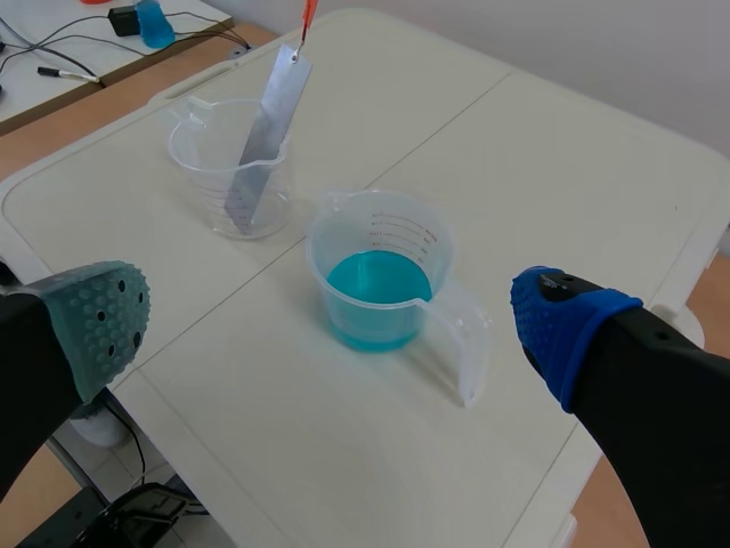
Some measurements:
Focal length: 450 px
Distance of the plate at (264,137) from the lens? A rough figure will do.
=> About 35cm
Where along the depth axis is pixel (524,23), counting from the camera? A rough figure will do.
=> About 64cm
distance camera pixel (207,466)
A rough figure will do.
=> About 28cm
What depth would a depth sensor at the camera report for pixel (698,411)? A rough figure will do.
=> About 6cm
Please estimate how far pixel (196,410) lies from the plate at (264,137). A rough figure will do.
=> About 21cm
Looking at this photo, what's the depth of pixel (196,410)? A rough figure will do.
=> About 30cm
